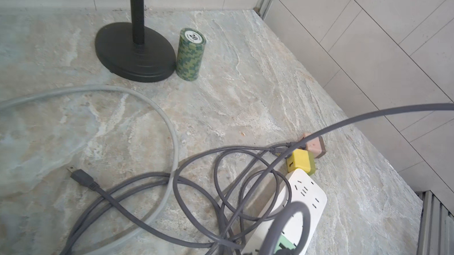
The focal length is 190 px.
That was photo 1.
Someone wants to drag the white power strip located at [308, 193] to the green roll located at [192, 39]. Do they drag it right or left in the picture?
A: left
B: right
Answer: A
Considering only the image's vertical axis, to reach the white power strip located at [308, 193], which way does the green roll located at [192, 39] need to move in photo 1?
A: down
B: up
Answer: A
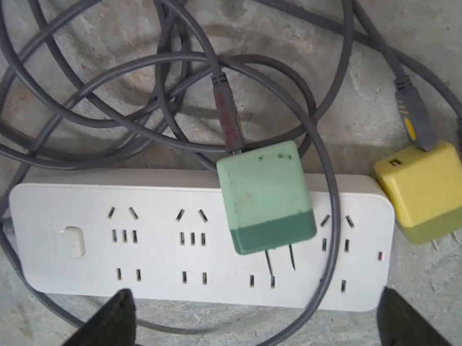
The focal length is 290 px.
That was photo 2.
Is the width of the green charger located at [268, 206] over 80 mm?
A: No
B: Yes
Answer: A
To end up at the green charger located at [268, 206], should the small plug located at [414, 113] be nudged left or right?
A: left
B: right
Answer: A
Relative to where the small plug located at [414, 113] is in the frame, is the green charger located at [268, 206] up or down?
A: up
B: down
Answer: B
